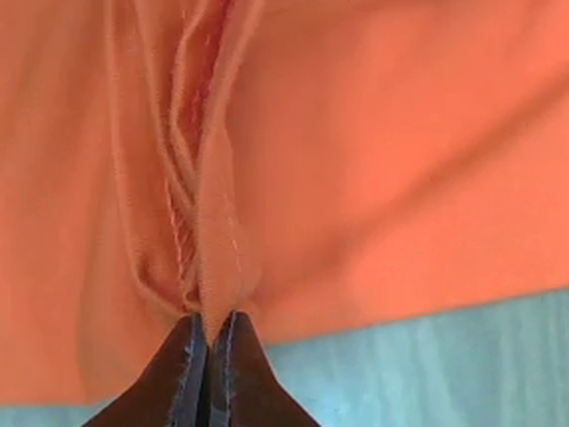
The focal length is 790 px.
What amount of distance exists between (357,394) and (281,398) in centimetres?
14.4

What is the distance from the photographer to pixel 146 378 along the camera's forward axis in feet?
0.353

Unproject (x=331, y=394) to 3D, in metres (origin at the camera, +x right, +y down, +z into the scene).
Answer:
(0.014, 0.055, 0.239)

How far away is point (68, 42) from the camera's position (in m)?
0.212

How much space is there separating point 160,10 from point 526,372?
15.5 cm

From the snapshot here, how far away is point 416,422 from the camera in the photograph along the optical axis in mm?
242

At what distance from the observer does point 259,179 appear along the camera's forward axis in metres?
0.225

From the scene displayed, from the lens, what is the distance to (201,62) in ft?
0.527

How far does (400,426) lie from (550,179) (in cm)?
8.7

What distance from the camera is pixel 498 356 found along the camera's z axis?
24.3 cm

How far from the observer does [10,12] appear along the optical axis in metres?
0.215

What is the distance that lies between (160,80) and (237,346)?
0.074m

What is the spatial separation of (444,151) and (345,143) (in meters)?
0.030

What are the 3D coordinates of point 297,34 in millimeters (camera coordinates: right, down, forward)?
(3, -50, 222)

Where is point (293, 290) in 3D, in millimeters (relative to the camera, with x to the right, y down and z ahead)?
(2, 23, 228)

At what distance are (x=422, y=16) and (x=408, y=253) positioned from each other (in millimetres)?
69

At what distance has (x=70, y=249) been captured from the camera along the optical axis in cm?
21.9

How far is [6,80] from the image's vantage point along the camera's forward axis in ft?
0.708
